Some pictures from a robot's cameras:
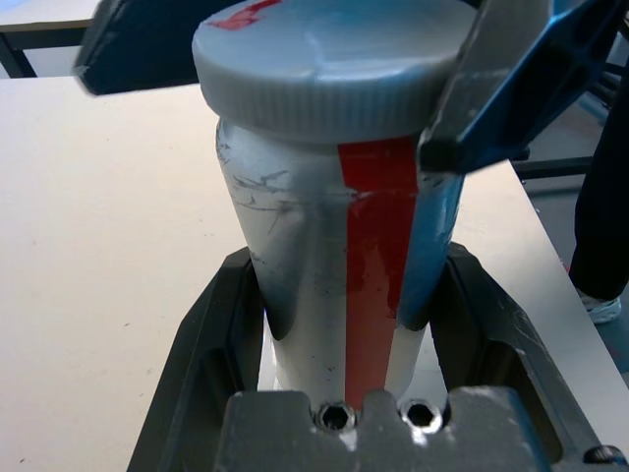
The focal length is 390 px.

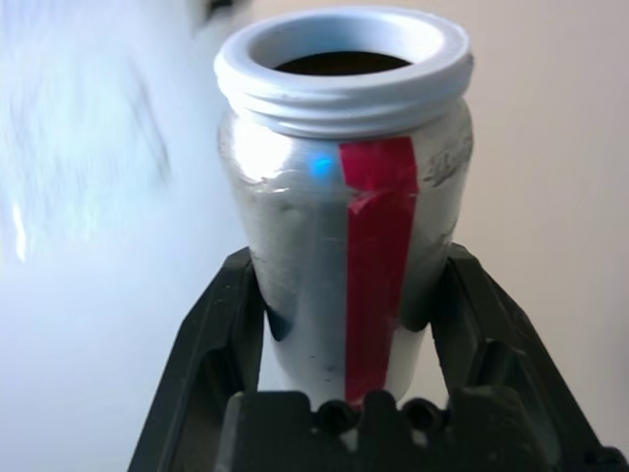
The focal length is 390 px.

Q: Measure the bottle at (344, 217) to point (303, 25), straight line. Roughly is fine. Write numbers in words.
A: Forty-five millimetres.
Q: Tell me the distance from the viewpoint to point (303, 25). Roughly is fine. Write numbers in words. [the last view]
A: Eighty-two millimetres.
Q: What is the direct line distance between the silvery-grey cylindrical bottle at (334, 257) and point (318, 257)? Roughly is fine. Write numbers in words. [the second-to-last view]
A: Four millimetres.
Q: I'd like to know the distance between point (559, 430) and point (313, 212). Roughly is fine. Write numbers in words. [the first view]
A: Fifty-eight millimetres.
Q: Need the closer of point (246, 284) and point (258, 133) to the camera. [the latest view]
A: Point (258, 133).
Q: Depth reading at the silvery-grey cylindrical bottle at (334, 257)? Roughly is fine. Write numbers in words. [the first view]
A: Eighty-one millimetres.
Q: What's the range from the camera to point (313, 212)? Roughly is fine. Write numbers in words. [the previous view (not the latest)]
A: Seventy-four millimetres.
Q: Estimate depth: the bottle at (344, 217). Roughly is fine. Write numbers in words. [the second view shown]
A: Sixty-eight millimetres.
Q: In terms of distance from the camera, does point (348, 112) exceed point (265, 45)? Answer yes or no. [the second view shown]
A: No.
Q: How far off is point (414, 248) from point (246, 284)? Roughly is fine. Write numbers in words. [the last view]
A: Forty-two millimetres.
